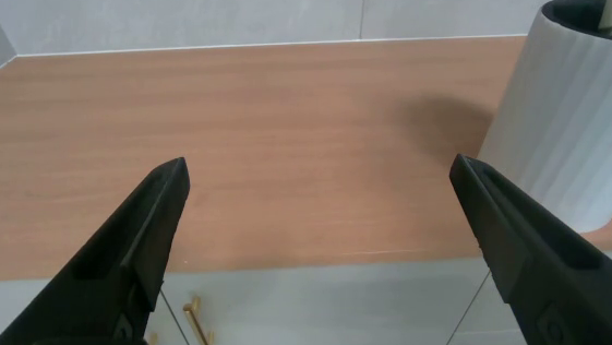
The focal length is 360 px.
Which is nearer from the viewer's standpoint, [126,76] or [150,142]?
[150,142]

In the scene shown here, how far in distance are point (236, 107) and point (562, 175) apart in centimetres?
44.3

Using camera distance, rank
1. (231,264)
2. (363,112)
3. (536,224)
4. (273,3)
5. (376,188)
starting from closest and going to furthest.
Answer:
1. (536,224)
2. (231,264)
3. (376,188)
4. (363,112)
5. (273,3)

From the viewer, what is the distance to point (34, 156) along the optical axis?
1.575 feet

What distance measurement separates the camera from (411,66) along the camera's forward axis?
707 mm

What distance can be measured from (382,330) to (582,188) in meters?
0.305

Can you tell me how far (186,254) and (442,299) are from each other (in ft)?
1.045

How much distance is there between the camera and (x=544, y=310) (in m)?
0.082

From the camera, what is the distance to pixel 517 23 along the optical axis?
81.6 centimetres

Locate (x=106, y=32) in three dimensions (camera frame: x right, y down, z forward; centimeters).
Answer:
(-42.4, -29.7, 73.9)

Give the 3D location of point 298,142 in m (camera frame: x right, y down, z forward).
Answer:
(-0.012, -0.042, 0.502)

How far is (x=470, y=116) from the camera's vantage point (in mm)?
561

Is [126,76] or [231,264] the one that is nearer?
[231,264]

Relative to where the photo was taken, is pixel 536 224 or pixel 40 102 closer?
pixel 536 224

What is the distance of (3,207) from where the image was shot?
1.328 feet

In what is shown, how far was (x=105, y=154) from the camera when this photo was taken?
483 millimetres

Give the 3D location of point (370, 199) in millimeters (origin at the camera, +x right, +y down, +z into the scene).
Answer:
(75, 32, 418)

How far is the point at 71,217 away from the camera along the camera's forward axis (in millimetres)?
394

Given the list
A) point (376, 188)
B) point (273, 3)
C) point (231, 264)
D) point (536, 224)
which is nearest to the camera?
point (536, 224)

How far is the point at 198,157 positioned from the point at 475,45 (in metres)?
0.661

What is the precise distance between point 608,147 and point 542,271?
0.317m

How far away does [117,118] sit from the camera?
1.819 feet

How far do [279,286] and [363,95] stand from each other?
0.368m
